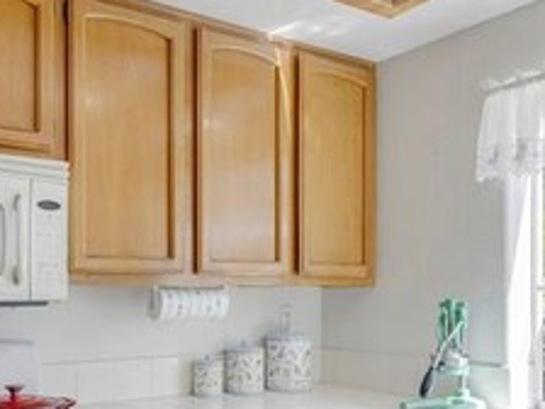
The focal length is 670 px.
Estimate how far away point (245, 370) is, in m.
2.502
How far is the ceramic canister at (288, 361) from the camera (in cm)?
260.0
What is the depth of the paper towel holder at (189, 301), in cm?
235.0
